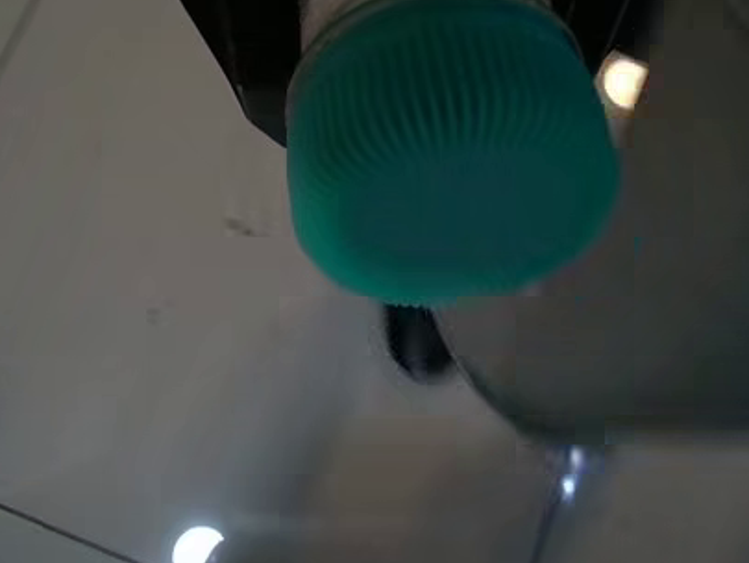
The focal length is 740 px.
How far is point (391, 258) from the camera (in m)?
0.072
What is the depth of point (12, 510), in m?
0.556
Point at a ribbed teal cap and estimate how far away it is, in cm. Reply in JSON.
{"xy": [455, 162], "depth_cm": 6.4}
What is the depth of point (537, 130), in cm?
6.3
